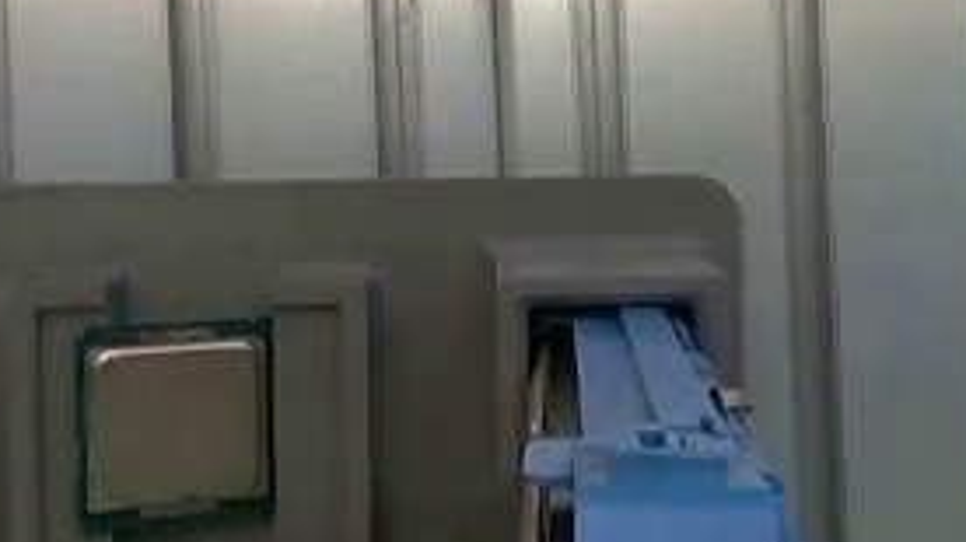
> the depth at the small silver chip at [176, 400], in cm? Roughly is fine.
~25 cm.
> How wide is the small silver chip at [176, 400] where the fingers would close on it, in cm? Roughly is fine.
~3 cm.
